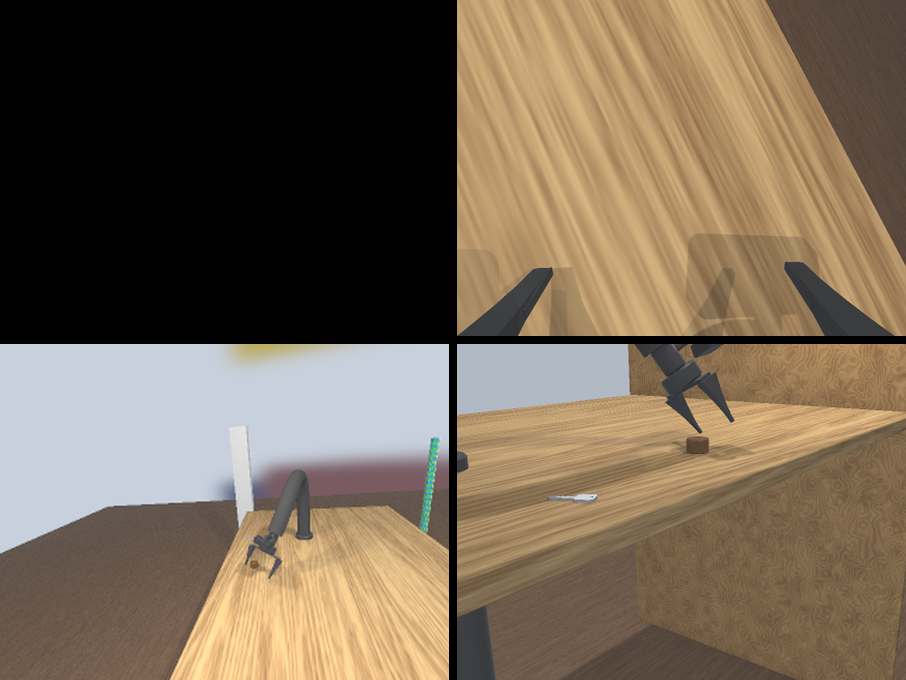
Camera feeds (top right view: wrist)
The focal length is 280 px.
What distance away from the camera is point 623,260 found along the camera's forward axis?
5.70 inches

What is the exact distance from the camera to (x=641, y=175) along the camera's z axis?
159mm

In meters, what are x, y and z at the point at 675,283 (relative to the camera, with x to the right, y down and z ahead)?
(-0.003, 0.063, 0.151)

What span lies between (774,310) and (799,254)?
3.8 centimetres

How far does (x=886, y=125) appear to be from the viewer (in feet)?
5.298

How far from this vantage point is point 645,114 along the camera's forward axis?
16.9 cm

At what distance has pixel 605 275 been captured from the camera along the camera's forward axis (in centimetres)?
14.0

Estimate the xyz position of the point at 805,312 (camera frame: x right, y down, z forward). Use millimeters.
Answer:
(76, 89, 173)

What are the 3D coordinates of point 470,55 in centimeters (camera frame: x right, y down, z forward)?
(-11.0, -5.9, 14.4)

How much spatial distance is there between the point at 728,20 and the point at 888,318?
9.36 inches

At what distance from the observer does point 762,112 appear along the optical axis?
0.201 metres

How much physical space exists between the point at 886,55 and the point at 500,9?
2209 mm

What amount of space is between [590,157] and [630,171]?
2.3 centimetres

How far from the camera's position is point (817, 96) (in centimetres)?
148.6

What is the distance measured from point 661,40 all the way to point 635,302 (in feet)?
0.525

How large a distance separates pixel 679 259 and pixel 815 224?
0.100 metres

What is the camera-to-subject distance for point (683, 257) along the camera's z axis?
15.6 cm

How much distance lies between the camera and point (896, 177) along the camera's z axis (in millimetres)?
1535
